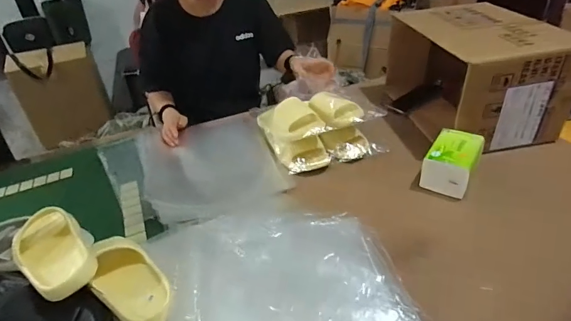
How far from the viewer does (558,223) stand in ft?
2.583

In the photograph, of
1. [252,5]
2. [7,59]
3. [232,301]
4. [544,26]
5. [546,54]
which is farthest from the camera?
[7,59]

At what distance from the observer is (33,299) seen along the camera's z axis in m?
0.547

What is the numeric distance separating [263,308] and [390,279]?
7.90 inches

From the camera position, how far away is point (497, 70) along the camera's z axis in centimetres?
72.4

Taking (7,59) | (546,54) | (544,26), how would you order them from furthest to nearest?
(7,59) → (544,26) → (546,54)

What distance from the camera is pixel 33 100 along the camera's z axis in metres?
1.952

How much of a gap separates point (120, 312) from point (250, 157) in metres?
0.463

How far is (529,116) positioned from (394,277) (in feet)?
1.657

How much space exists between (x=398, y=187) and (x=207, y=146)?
49.7 centimetres

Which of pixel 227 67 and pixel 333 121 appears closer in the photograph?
pixel 333 121

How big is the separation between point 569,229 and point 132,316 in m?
0.846

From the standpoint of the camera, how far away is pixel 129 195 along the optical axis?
0.822 m

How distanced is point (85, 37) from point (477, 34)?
81.00 inches

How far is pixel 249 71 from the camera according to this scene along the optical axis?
1.207m

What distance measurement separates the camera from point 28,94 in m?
1.934

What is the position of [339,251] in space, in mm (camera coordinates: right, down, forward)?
(88, 149, 613)

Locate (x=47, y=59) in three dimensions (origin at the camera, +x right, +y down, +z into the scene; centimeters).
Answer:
(-126.3, -53.7, 197.1)

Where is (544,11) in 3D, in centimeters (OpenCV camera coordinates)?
(159.8, -92.0, 229.5)

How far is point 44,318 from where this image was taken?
537 mm

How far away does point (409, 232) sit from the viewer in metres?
0.690

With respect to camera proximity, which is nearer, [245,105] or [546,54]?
[546,54]

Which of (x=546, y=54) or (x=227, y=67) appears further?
(x=227, y=67)
